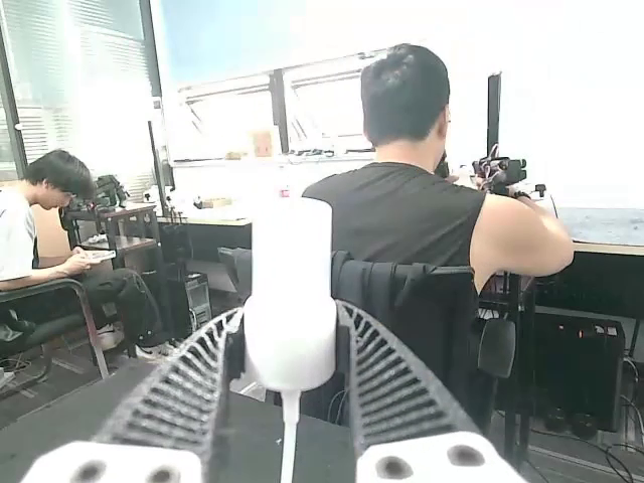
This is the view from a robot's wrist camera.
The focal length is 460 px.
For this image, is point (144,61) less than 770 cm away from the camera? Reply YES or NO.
YES.
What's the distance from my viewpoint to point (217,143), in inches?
Around 118.0 in.
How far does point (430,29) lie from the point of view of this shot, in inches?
Around 76.8 in.
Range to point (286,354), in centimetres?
Around 11.9 cm.
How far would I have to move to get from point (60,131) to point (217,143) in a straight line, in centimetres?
Around 90.2 cm.
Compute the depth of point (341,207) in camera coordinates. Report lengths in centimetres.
Around 69.5 cm.
